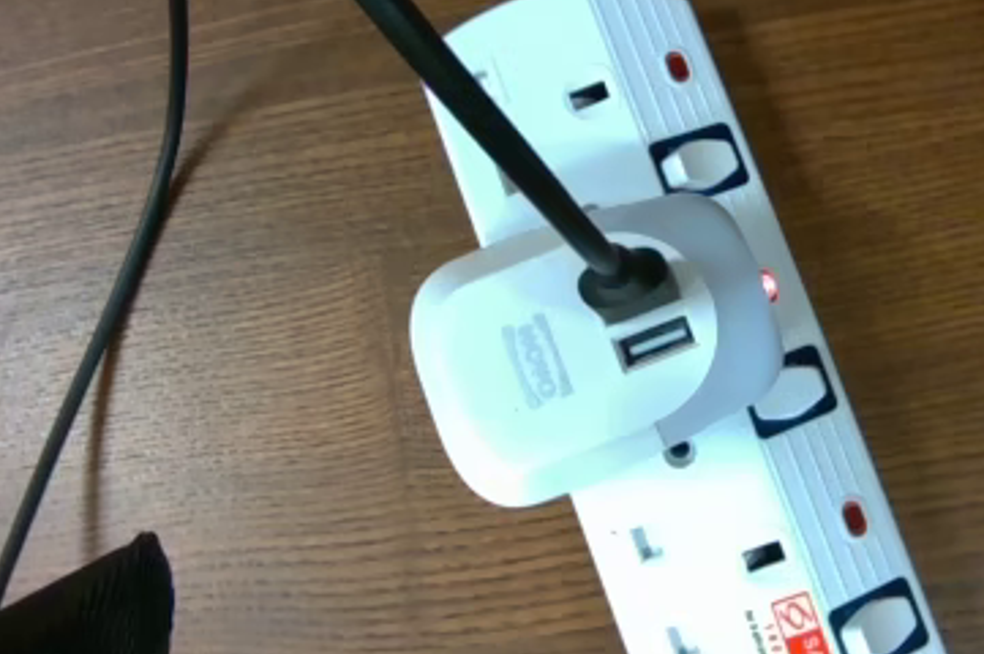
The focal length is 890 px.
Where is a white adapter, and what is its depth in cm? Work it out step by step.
Pixel: (565, 393)
Endpoints: (432, 404), (759, 284)
Size in pixels = sqrt((759 - 432)**2 + (404 - 284)**2) = 348 px
Actual size ~ 6.5 cm
Depth = focal length * actual size / size in pixels = 890 * 6.5 / 348 = 16.6 cm
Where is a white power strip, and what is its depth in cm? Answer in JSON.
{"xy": [759, 581], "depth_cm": 18.8}
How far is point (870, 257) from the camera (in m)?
0.216
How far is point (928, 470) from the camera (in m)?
0.210
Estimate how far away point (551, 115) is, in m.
0.202
